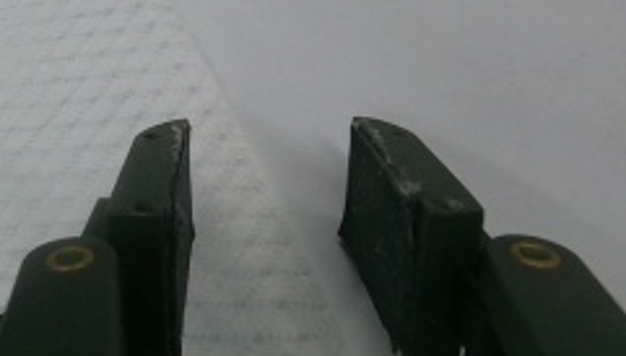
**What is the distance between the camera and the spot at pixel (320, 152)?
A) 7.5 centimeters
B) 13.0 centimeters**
B

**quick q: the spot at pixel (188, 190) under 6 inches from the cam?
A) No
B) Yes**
B

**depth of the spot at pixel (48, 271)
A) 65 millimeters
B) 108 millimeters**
A

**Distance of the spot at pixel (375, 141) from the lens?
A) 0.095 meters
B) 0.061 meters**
A

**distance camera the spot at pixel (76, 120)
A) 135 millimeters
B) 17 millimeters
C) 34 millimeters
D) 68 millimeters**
A

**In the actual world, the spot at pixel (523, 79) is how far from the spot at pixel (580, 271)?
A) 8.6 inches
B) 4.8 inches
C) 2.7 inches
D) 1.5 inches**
C

